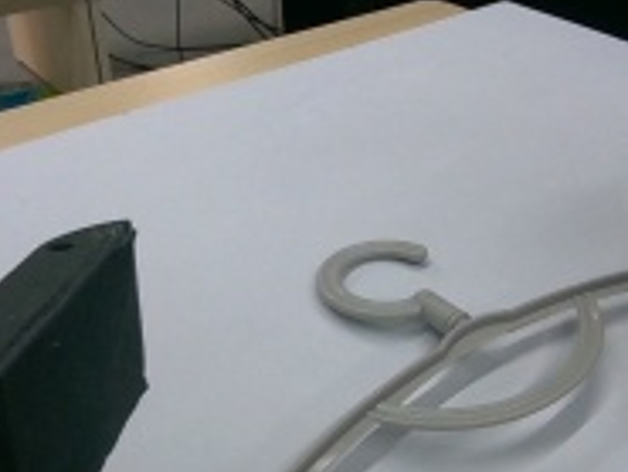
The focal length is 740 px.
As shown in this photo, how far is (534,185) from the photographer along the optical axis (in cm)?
42.8

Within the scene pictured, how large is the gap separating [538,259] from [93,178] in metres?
0.252

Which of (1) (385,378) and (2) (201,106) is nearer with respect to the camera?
(1) (385,378)

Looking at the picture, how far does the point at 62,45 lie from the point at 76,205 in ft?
5.278

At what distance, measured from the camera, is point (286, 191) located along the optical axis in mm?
420

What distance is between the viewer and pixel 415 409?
277 millimetres

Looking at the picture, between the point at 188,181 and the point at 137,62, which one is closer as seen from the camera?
the point at 188,181

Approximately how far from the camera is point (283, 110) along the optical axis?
0.505 meters

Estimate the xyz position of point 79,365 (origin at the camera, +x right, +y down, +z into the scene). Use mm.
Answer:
(-25, 14, 81)

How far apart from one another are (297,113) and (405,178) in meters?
0.105

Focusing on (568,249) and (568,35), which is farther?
(568,35)

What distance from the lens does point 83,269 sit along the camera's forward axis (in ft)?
0.275

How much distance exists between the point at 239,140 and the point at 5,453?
1.341ft

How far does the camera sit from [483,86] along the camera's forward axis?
538mm

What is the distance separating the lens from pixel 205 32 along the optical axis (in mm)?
2227

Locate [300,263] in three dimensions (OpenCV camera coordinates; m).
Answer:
(-0.006, 0.013, 0.368)

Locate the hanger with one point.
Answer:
[483, 368]

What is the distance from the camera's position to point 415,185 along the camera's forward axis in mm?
427
